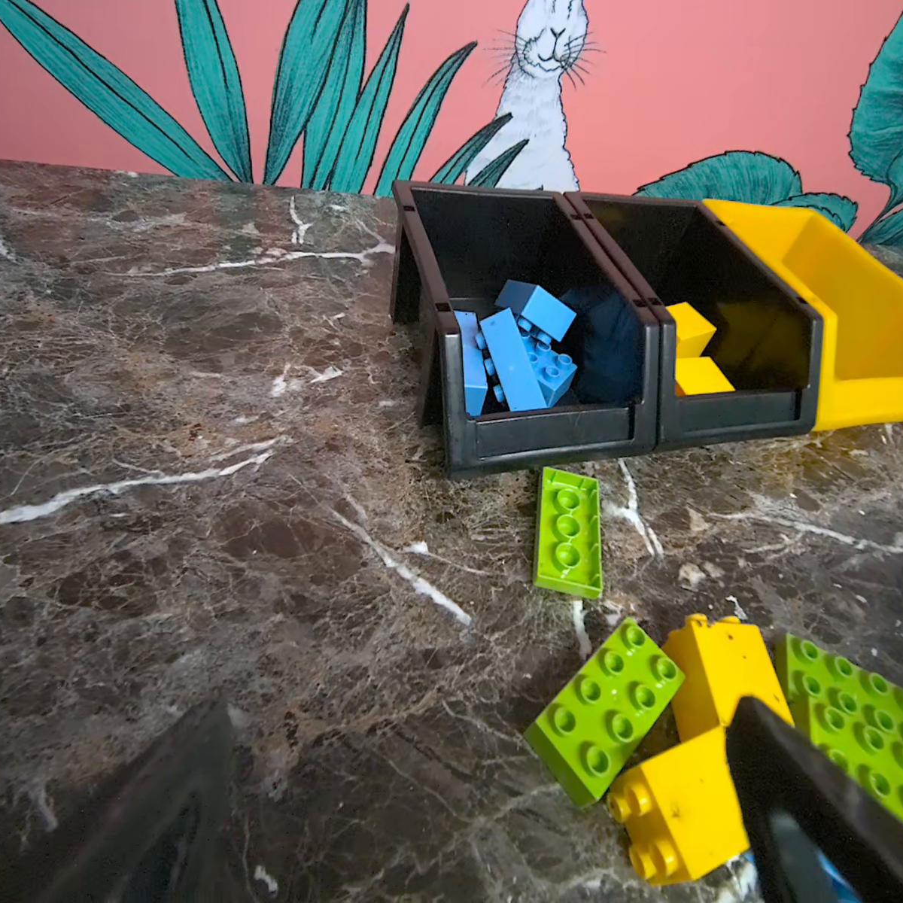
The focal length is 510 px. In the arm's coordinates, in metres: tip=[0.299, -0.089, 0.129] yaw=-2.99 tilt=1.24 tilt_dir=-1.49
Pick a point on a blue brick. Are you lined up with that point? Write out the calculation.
Blue brick: pixel (525, 299)
Where the gripper would land, going straight down: (406, 840)
Gap right in the picture ~ 0.047 m
Gap up in the picture ~ 0.244 m
Picture right, in the arm's axes = (cos(yaw), sin(yaw)) = (cos(-2.99), sin(-2.99)) = (-0.989, -0.151)
Picture up, in the arm's axes = (-sin(yaw), cos(yaw)) = (0.151, -0.989)
Move = gap right * picture right + gap up * picture up = 0.047 * (-0.989, -0.151) + 0.244 * (0.151, -0.989) = (-0.010, -0.248) m
Target = tip + move = (0.299, -0.089) + (-0.010, -0.248) = (0.289, -0.337) m
Distance to move = sqrt((-0.010)**2 + (-0.248)**2) = 0.248 m
Lined up (within 0.02 m)? 0.248 >= 0.02, so no
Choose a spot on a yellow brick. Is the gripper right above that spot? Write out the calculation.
Yellow brick: pixel (691, 327)
Where the gripper would land, going straight down: (406, 840)
Gap right in the picture ~ 0.176 m
Gap up in the picture ~ 0.271 m
Picture right, in the arm's axes = (cos(yaw), sin(yaw)) = (cos(-2.99), sin(-2.99)) = (-0.989, -0.151)
Picture up, in the arm's axes = (-sin(yaw), cos(yaw)) = (0.151, -0.989)
Move = gap right * picture right + gap up * picture up = 0.176 * (-0.989, -0.151) + 0.271 * (0.151, -0.989) = (-0.133, -0.295) m
Target = tip + move = (0.299, -0.089) + (-0.133, -0.295) = (0.166, -0.384) m
Distance to move = sqrt((-0.133)**2 + (-0.295)**2) = 0.324 m
Lined up (within 0.02 m)? 0.324 >= 0.02, so no
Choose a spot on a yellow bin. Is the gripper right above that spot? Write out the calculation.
Yellow bin: pixel (887, 330)
Where the gripper would land, going straight down: (406, 840)
Gap right in the picture ~ 0.329 m
Gap up in the picture ~ 0.282 m
Picture right, in the arm's axes = (cos(yaw), sin(yaw)) = (cos(-2.99), sin(-2.99)) = (-0.989, -0.151)
Picture up, in the arm's axes = (-sin(yaw), cos(yaw)) = (0.151, -0.989)
Move = gap right * picture right + gap up * picture up = 0.329 * (-0.989, -0.151) + 0.282 * (0.151, -0.989) = (-0.283, -0.329) m
Target = tip + move = (0.299, -0.089) + (-0.283, -0.329) = (0.016, -0.418) m
Distance to move = sqrt((-0.283)**2 + (-0.329)**2) = 0.434 m
Lined up (within 0.02 m)? 0.434 >= 0.02, so no
